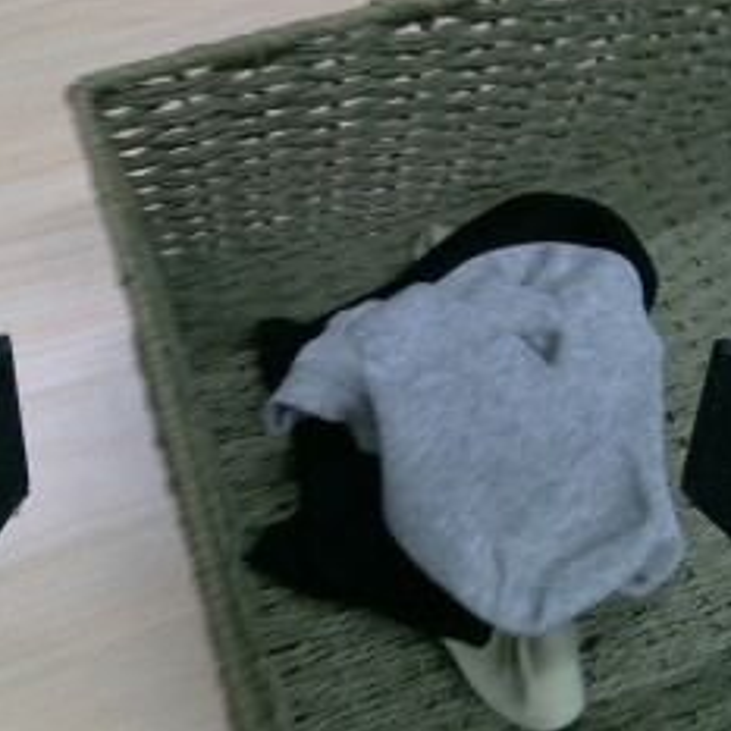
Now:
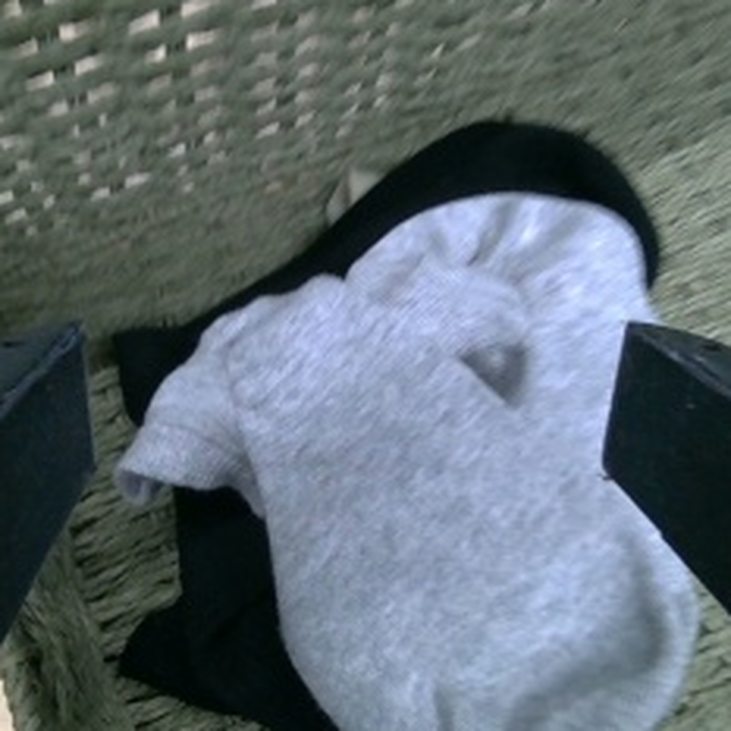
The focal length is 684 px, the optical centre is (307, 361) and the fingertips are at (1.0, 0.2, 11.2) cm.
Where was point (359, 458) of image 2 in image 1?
[444, 393]
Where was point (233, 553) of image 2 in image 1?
[342, 477]
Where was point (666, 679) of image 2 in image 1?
[650, 532]
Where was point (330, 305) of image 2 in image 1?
[425, 300]
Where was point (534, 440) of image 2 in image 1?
[564, 387]
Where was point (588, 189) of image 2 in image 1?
[606, 241]
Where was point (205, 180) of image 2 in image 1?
[325, 224]
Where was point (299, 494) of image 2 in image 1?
[403, 414]
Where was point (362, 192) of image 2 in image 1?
[440, 239]
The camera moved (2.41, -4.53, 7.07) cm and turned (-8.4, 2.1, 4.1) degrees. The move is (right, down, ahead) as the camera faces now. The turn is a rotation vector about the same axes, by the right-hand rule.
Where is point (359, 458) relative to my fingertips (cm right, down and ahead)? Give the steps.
Match in image 1: (444, 393)
Lens distortion: small
Corrected for the turn = (444, 393) rotated by (8.4, -2.1, -4.1) degrees = (417, 284)
Disparity in y = 284 - 458 = -174 px
Pixels from centre = 284 - 361 = -77 px
Depth = (focal length * move down - pixels from centre * move ahead) / disparity = (684 * (-4.53) - (-77) * 7.07) / (-174) = (-3098.52 - (-544.39)) / (-174) = -2554.13 / (-174) = 14.7 cm
Right of the camera = (x - centre x) * depth / focal length = (359 - 307) * 14.7 / 684 = 1.1 cm
Down from the camera = (y - centre y) * depth / focal length = (458 - 361) * 14.7 / 684 = 2.1 cm
Offset = (right, down, depth) - fingertips = (1.1, 2.1, 14.7) - (1.0, 0.2, 11.2) = (0.1, 1.9, 3.5) cm
Between the fingers? no
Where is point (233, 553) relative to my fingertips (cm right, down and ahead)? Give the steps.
Match in image 1: (342, 477)
Lens distortion: small
Corrected for the turn = (342, 477) rotated by (8.4, -2.1, -4.1) degrees = (321, 374)
Disparity in y = 374 - 553 = -179 px
Pixels from centre = 374 - 361 = 13 px
Depth = (focal length * move down - pixels from centre * move ahead) / disparity = (684 * (-4.53) - 13 * 7.07) / (-179) = (-3098.52 - 91.91) / (-179) = -3190.43 / (-179) = 17.8 cm
Right of the camera = (x - centre x) * depth / focal length = (233 - 307) * 17.8 / 684 = -1.9 cm
Down from the camera = (y - centre y) * depth / focal length = (553 - 361) * 17.8 / 684 = 5.0 cm
Offset = (right, down, depth) - fingertips = (-1.9, 5.0, 17.8) - (1.0, 0.2, 11.2) = (-2.9, 4.8, 6.6) cm
Between the fingers? no
